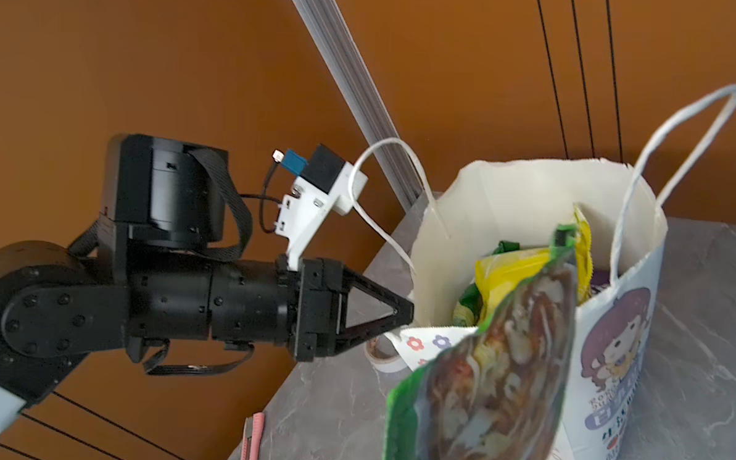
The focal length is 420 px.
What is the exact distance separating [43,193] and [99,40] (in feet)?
0.600

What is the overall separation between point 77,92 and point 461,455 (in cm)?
59.3

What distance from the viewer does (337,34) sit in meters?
0.719

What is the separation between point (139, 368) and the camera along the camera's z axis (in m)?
0.586

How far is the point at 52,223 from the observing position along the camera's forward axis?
0.512 metres

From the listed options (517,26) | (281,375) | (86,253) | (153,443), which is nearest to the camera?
(86,253)

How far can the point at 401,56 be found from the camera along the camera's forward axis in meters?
0.687

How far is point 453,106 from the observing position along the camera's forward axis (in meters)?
0.686

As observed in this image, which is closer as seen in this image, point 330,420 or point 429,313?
point 429,313

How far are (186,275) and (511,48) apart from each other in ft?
1.587

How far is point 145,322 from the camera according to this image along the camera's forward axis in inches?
10.58

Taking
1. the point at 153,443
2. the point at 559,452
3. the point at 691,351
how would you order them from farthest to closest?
the point at 153,443, the point at 691,351, the point at 559,452

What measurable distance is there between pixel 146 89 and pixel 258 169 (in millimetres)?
178

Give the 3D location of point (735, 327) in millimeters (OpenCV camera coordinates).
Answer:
(406, 101, 437)

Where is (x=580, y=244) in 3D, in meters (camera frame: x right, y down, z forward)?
(0.195, 0.013, 0.375)

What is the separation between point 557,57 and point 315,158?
14.78 inches

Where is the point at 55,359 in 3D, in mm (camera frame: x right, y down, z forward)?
(-171, 68, 228)

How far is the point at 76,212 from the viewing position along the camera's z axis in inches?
20.79

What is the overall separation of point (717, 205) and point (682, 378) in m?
0.226

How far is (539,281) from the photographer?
0.125 metres

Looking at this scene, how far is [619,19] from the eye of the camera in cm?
45.8

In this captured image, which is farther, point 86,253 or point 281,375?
point 281,375

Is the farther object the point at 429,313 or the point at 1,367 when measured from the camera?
the point at 429,313
